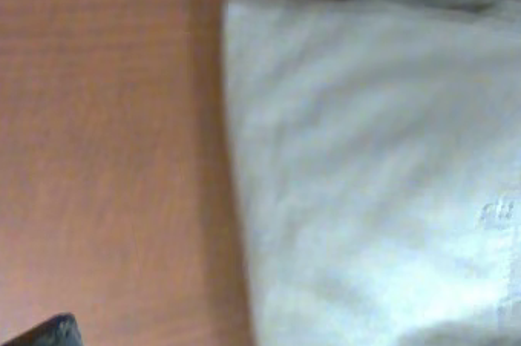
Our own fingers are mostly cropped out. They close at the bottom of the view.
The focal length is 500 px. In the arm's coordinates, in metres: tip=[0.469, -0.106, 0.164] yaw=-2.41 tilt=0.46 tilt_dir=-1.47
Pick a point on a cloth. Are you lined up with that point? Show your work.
Cloth: pixel (454, 100)
Where the gripper would land: (237, 202)
Error right in the picture ~ 0.115 m
Error up in the picture ~ 0.052 m
Picture right, in the arm's axes = (cos(yaw), sin(yaw)) = (cos(-2.41), sin(-2.41)) = (-0.744, -0.668)
Picture up, in the arm's axes = (-sin(yaw), cos(yaw)) = (0.668, -0.744)
Move = error right * picture right + error up * picture up = 0.115 * (-0.744, -0.668) + 0.052 * (0.668, -0.744) = (-0.051, -0.116) m
Target = tip + move = (0.469, -0.106) + (-0.051, -0.116) = (0.418, -0.222) m
Length of the move = sqrt((-0.051)**2 + (-0.116)**2) = 0.127 m
Lined up (within 0.02 m)? 0.127 >= 0.02, so no
